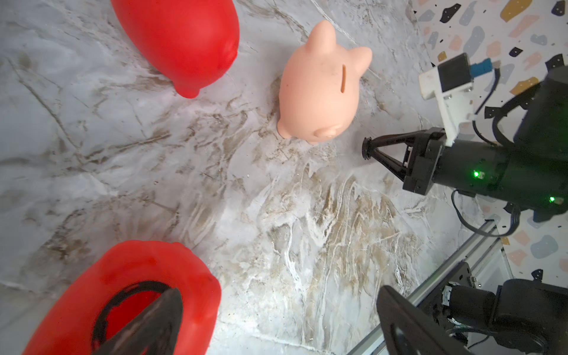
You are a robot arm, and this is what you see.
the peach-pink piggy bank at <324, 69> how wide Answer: Roughly 9.4 centimeters.
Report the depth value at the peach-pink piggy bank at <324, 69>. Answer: Roughly 21.7 centimeters.
